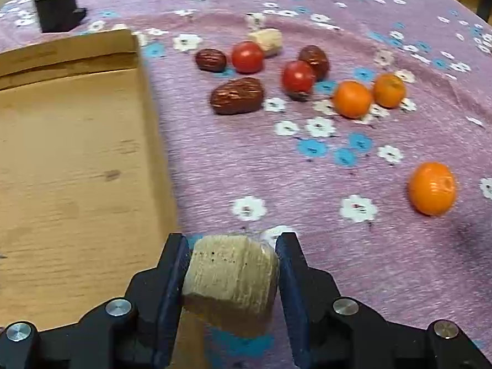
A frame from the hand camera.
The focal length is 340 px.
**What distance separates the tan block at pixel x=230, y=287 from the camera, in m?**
It's 0.092 m away.

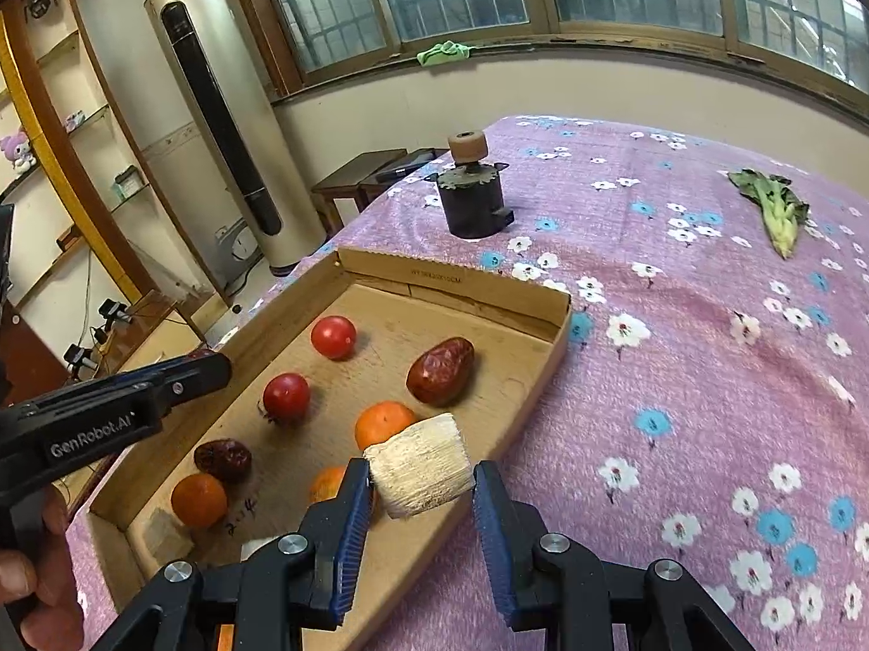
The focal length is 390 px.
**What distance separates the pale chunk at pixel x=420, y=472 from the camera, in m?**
It's 0.113 m away.

